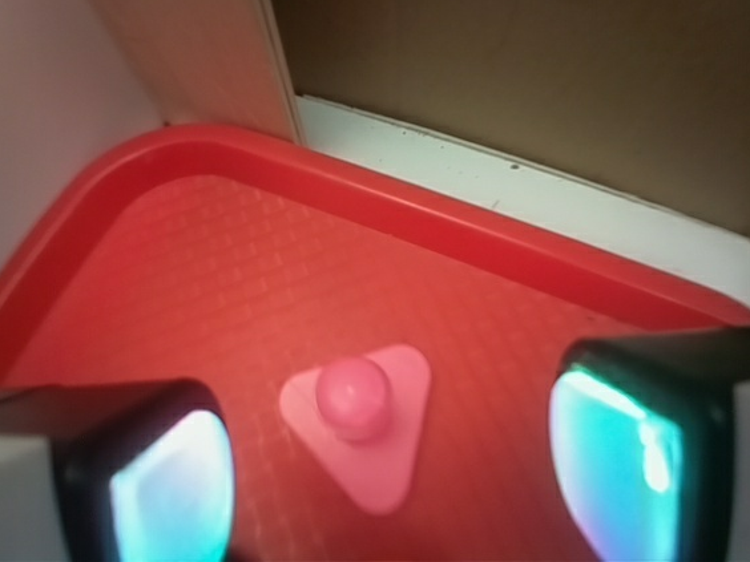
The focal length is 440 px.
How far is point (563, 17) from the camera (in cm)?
14.3
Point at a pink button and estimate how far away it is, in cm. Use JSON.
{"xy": [354, 388], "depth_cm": 10.0}
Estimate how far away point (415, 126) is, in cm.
20.7
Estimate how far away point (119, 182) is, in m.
0.178
